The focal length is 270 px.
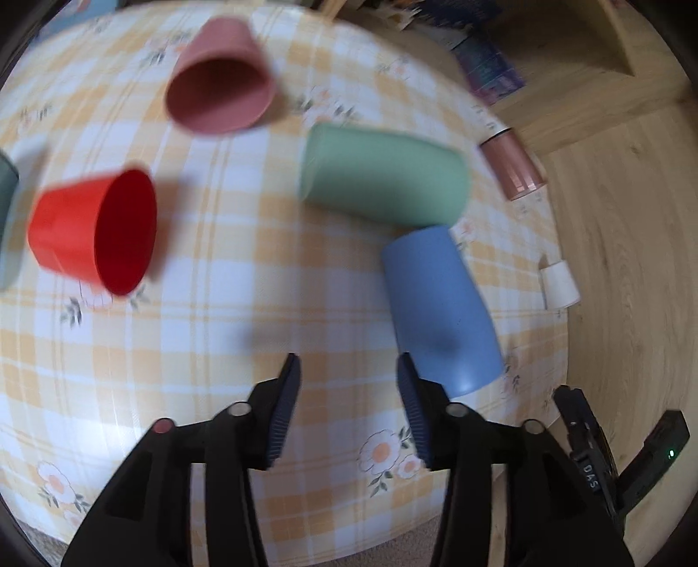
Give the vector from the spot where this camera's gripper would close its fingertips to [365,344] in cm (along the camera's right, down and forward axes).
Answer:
(1.3, 0.3, 5.4)

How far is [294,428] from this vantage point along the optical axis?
0.153 meters

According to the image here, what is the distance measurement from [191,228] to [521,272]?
0.377 meters

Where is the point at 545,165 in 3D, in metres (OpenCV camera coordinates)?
(0.453, -0.286, 0.439)

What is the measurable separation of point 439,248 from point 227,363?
0.146 metres

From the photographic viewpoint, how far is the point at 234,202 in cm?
15.4

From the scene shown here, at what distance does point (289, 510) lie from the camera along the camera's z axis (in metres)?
0.140

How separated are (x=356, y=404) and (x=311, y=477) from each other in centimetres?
6.3

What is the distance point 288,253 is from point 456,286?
0.107 metres

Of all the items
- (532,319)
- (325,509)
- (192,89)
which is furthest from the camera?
(532,319)

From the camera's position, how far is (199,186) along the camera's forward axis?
0.471 feet

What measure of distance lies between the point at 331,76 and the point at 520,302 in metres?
0.346

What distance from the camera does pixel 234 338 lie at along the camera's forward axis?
14.5 centimetres

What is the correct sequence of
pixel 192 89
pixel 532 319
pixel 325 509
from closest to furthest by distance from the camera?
1. pixel 192 89
2. pixel 325 509
3. pixel 532 319

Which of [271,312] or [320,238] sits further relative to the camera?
[320,238]

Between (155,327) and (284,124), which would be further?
(284,124)

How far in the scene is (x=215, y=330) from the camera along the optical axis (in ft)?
0.460

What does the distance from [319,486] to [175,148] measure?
0.835ft

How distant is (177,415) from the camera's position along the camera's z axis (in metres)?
0.121

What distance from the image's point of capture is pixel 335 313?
0.582ft

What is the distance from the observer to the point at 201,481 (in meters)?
0.118

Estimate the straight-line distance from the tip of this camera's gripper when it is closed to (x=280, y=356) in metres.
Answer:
0.048

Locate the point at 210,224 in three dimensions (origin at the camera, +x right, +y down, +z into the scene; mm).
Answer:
(-83, -40, 145)

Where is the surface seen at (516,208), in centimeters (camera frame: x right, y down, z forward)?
(25.7, -12.4, 33.7)

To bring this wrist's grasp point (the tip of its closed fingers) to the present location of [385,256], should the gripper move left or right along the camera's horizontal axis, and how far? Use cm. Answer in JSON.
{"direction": "right", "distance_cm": 2.6}

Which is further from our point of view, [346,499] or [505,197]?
[505,197]

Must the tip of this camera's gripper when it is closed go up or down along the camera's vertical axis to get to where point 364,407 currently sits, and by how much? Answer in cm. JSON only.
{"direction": "down", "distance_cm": 4.8}
